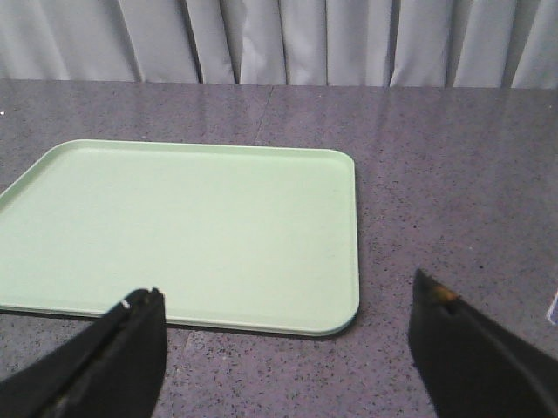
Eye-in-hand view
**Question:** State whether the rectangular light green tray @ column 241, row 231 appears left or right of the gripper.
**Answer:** left

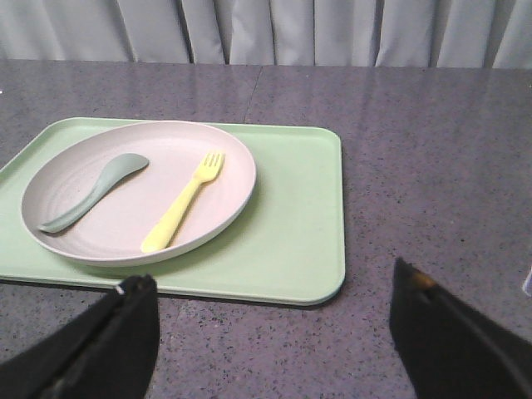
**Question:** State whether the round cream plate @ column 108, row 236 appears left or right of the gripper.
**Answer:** left

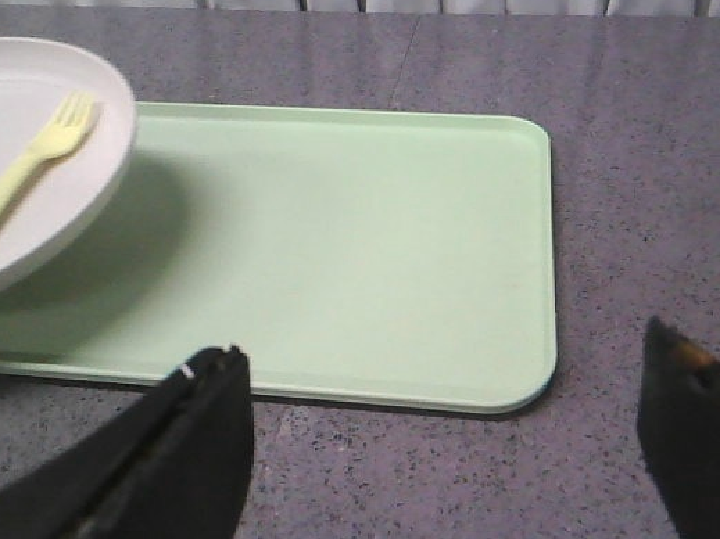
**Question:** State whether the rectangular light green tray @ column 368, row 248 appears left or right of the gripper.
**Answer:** left

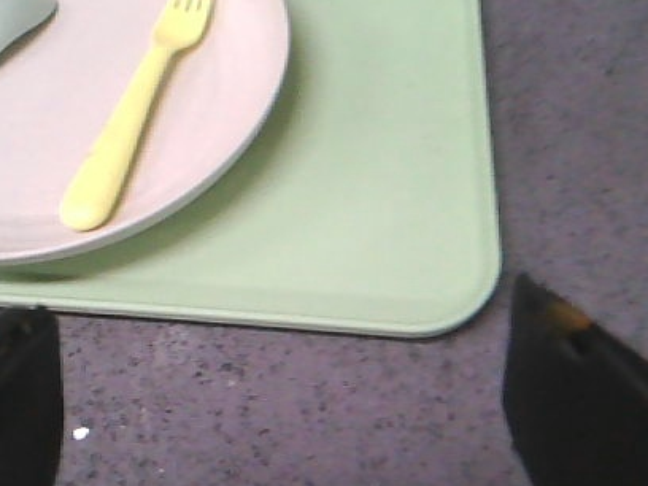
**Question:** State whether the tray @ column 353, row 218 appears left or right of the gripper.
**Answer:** right

